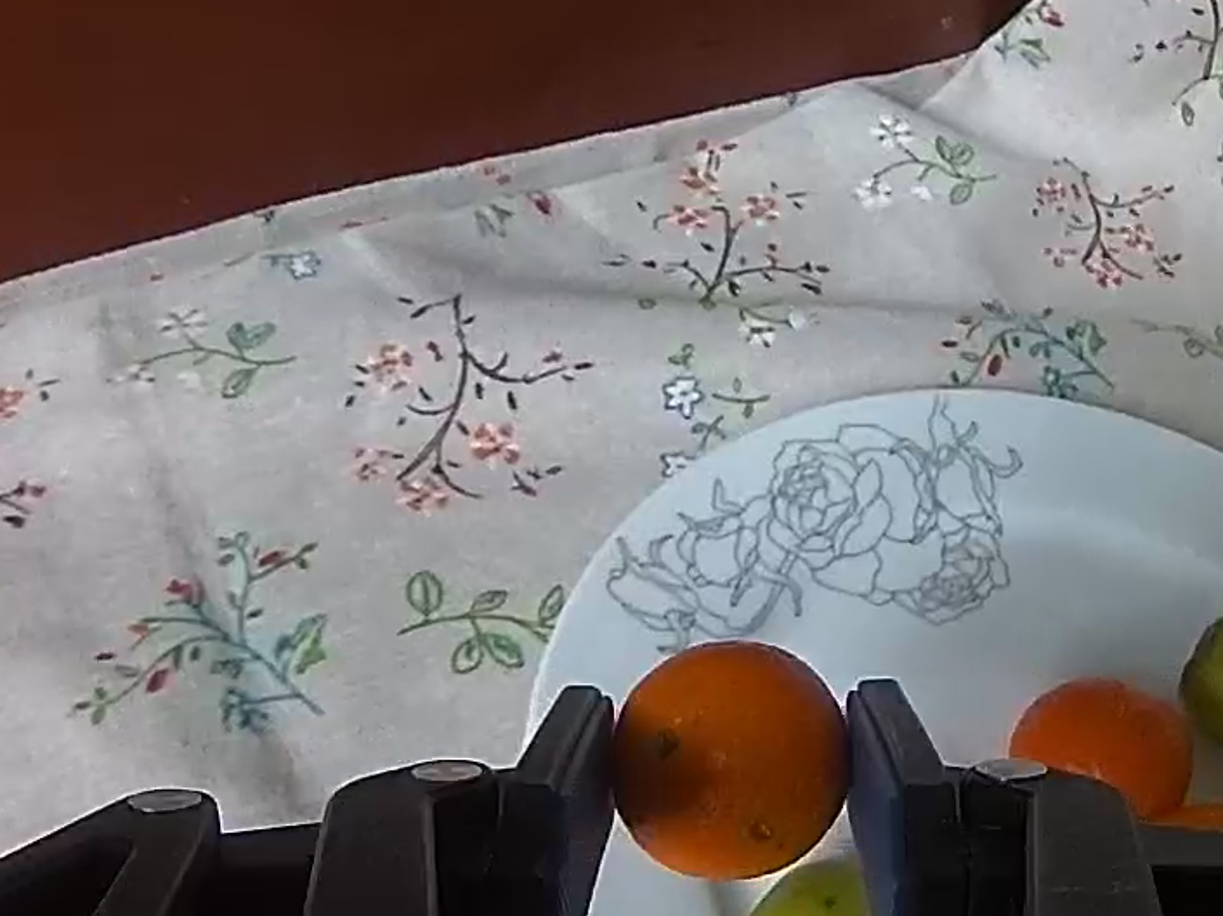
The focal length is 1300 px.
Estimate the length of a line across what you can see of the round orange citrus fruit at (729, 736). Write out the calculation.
Physical size ~ 2.9 cm
Edge pixels: (729, 642), (729, 878)
Size in pixels = 878 - 642 = 236 px
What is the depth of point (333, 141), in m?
0.301
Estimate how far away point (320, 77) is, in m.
0.286
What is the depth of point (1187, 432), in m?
0.309
